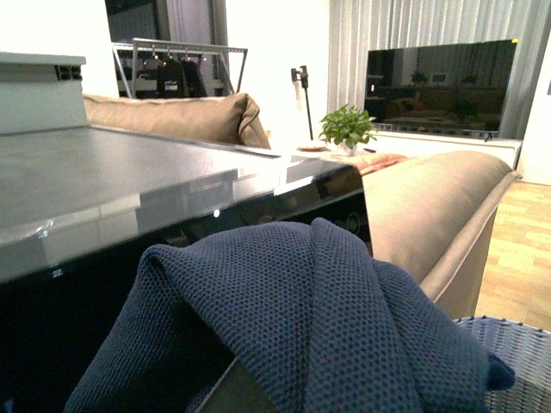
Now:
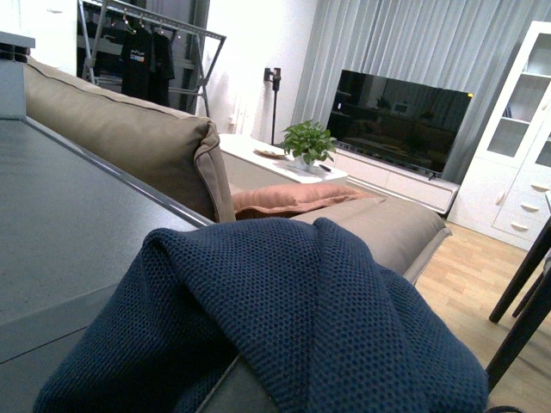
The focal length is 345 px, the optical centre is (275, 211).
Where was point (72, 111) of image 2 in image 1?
[125, 123]
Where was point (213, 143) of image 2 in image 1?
[253, 113]
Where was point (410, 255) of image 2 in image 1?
[476, 196]
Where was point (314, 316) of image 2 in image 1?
on the gripper
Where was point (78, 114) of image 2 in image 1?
[130, 123]
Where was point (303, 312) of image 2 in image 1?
on the gripper
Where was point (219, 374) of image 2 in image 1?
on the gripper
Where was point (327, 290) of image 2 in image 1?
on the gripper
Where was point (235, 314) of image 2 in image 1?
on the gripper
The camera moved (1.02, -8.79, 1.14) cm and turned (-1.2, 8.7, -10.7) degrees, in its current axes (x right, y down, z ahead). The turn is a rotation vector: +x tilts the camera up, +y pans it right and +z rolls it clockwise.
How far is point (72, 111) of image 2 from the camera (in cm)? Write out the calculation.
Same point in image 1: (125, 123)
Lens distortion: small
With the camera's turn undone = (125, 123) rotated by (1.2, -8.7, 10.7) degrees = (79, 74)
Shift in y = 74 - 111 = -37 px
Pixels from centre = 74 - 211 = -137 px
Depth = (focal length * move down - pixels from centre * move ahead) / shift = (345 * (-8.79) - (-137) * 1.14) / (-37) = (-3032.55 - (-156.18)) / (-37) = -2876.37 / (-37) = 77.7 cm
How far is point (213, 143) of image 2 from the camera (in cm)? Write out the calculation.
Same point in image 1: (253, 113)
Lens distortion: small
With the camera's turn undone = (253, 113) rotated by (1.2, -8.7, 10.7) degrees = (219, 96)
Shift in y = 96 - 143 = -47 px
Pixels from centre = 96 - 211 = -115 px
Depth = (focal length * move down - pixels from centre * move ahead) / shift = (345 * (-8.79) - (-115) * 1.14) / (-47) = (-3032.55 - (-131.1)) / (-47) = -2901.45 / (-47) = 61.7 cm
